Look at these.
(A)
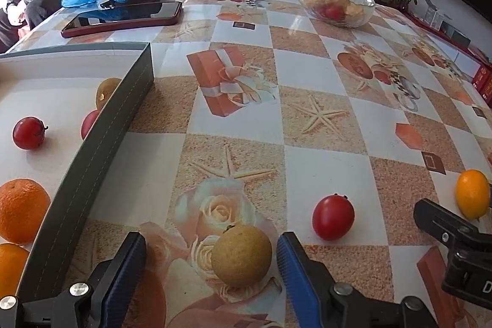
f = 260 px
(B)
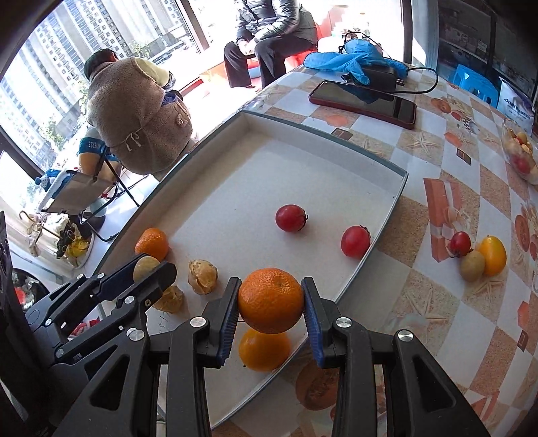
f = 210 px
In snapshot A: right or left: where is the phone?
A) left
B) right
A
